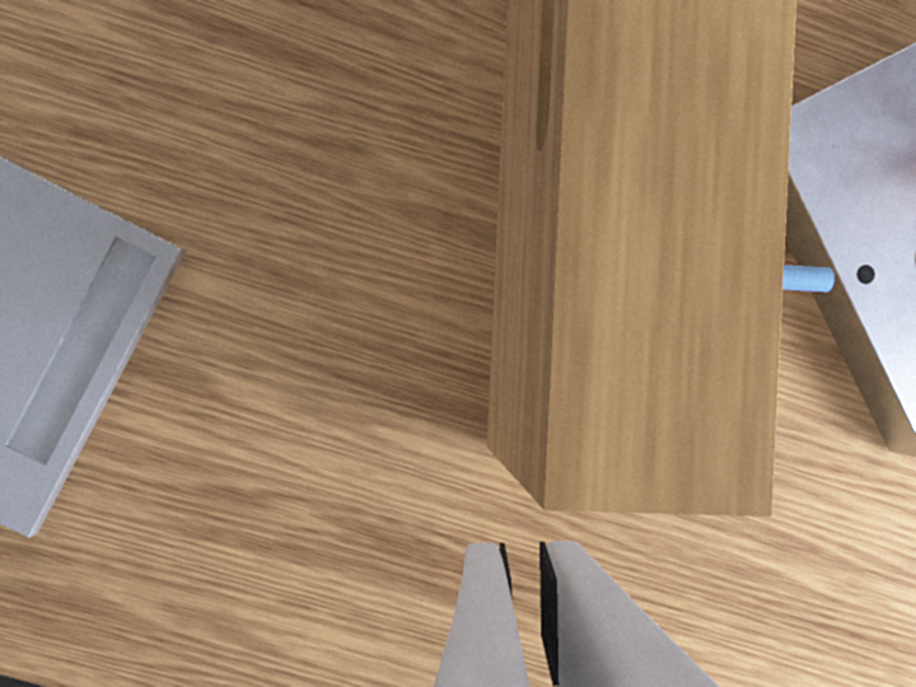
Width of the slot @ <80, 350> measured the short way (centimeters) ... 1.8 cm
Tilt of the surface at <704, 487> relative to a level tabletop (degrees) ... 0 degrees
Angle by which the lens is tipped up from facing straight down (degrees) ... 5 degrees
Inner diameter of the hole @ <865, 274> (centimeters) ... 0.8 cm
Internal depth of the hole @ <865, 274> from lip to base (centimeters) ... 0.9 cm
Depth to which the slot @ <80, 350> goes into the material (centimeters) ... 0.3 cm
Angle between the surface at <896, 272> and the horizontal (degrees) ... 0 degrees
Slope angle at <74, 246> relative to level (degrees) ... 0 degrees
